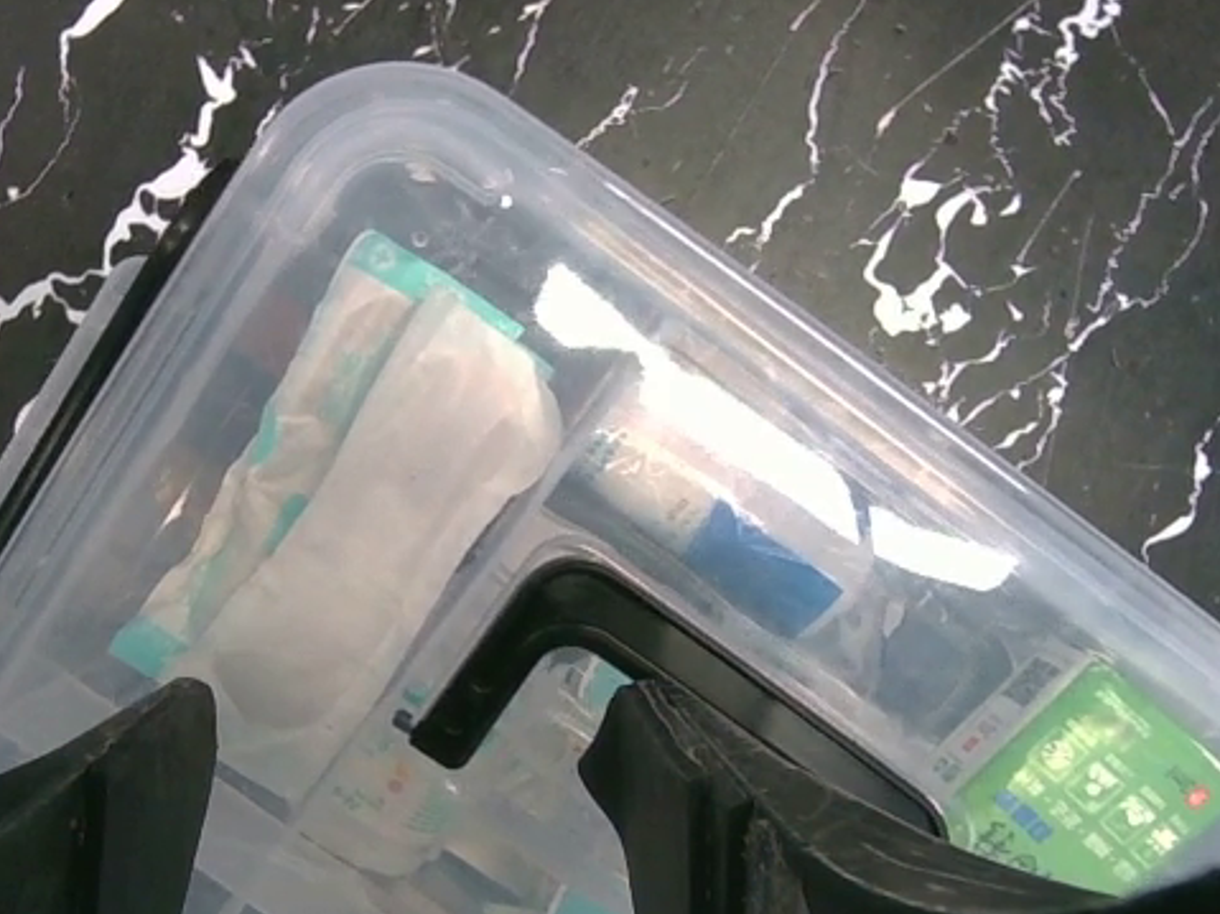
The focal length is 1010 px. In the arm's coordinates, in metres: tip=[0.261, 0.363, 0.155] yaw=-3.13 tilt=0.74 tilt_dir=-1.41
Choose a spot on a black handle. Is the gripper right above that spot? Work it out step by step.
Black handle: at (503, 642)
Spot straight below the gripper: (417, 690)
Error right in the image ≈ 0.013 m
Error up in the image ≈ 0.008 m
Image right, in the arm's axes = (cos(yaw), sin(yaw)) = (cos(-3.13), sin(-3.13)) = (-1.000, -0.012)
Image up, in the arm's axes = (-sin(yaw), cos(yaw)) = (0.012, -1.000)
Move = error right × image right + error up × image up = 0.013 × (-1.000, -0.012) + 0.008 × (0.012, -1.000) = (-0.013, -0.008) m
Target = tip + move = (0.261, 0.363) + (-0.013, -0.008) = (0.248, 0.355) m
Length of the move = √((-0.013)² + (-0.008)²) = 0.015 m
Lined up (within 0.02 m)? 0.015 < 0.02, so yes
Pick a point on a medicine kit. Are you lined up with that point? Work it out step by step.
Medicine kit: at (495, 500)
Spot straight below the gripper: (417, 690)
Error right in the image ≈ 0.011 m
Error up in the image ≈ 0.029 m
Image right, in the arm's axes = (cos(yaw), sin(yaw)) = (cos(-3.13), sin(-3.13)) = (-1.000, -0.012)
Image up, in the arm's axes = (-sin(yaw), cos(yaw)) = (0.012, -1.000)
Move = error right × image right + error up × image up = 0.011 × (-1.000, -0.012) + 0.029 × (0.012, -1.000) = (-0.011, -0.029) m
Target = tip + move = (0.261, 0.363) + (-0.011, -0.029) = (0.250, 0.334) m
Length of the move = √((-0.011)² + (-0.029)²) = 0.031 m
Lined up (within 0.02 m)? 0.031 ≥ 0.02, so no
